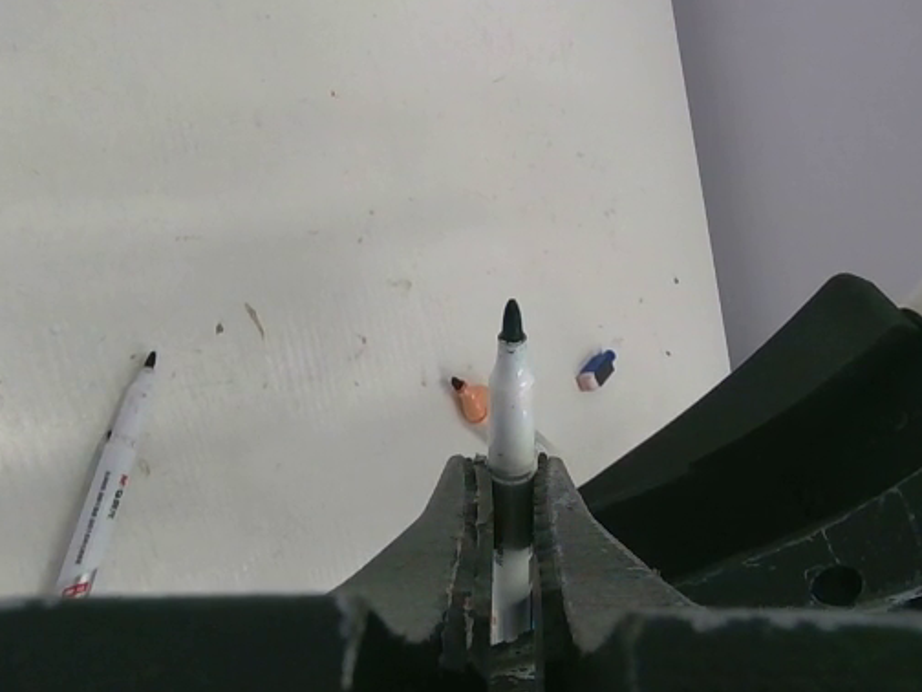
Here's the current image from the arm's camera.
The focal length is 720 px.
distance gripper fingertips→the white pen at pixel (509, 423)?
0.029 m
